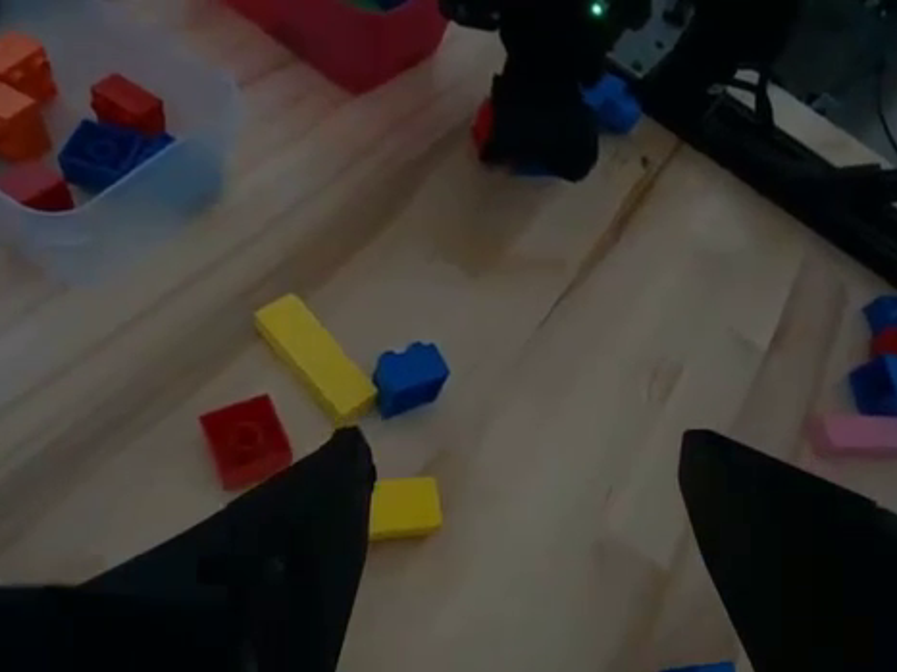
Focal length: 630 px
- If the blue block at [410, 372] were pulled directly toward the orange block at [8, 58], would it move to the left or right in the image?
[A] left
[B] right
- A
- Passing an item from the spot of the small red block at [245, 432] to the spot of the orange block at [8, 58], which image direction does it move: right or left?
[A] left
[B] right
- A
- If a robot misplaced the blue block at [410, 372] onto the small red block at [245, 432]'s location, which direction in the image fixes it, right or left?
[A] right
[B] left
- A
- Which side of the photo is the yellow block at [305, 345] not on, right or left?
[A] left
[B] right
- B
